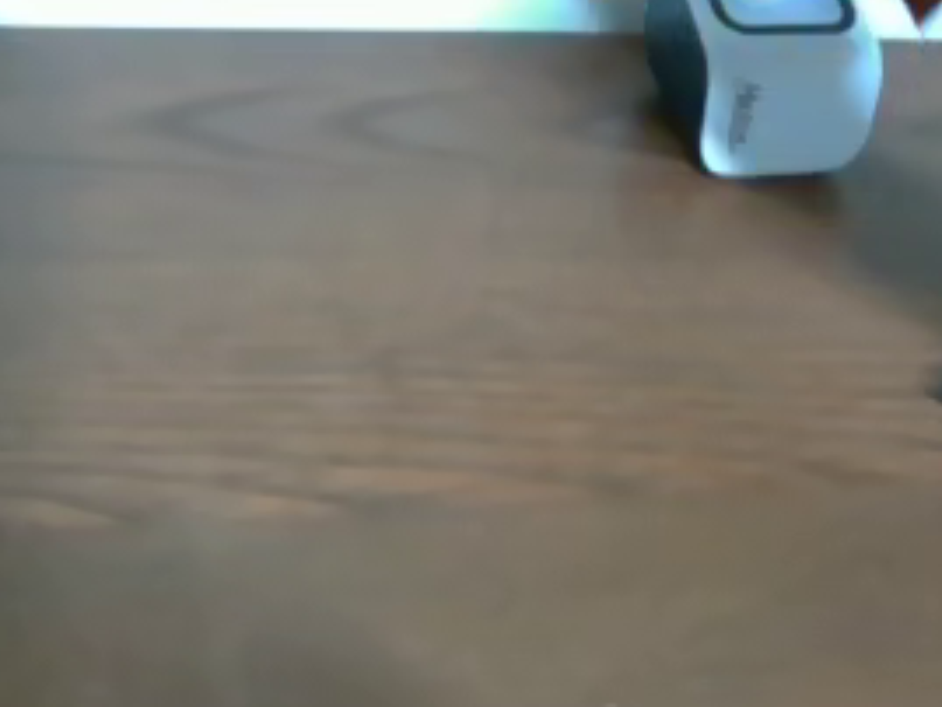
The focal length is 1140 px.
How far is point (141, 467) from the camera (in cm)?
37.9
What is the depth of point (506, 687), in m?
0.336
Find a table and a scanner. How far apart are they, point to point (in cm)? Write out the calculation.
Table: pixel (337, 537), depth ≈ 36.7 cm
Scanner: pixel (765, 50), depth ≈ 48.8 cm
Offset in the image plane ≈ 26.3 cm
Depth offset = 48.8 − 36.7 = 12.1 cm
Total distance = √(offset in the image plane² + depth offset²) = √(26.3² + 12.1²) = 28.9 cm
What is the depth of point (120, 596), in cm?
34.4
